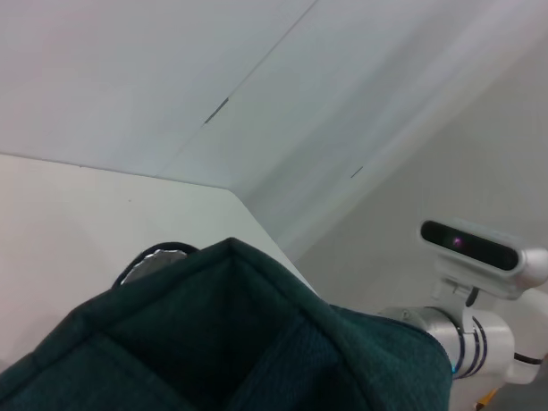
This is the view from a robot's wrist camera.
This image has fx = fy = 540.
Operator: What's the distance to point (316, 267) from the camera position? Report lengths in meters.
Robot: About 1.807 meters.
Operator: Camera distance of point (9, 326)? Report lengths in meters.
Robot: About 0.370 meters.
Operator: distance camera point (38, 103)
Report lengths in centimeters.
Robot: About 48.3 centimeters.
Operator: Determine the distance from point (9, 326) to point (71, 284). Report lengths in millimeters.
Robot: About 84 millimeters.
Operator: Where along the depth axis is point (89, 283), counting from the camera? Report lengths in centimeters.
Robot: About 47.1 centimeters.
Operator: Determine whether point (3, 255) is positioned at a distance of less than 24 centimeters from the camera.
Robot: Nope.
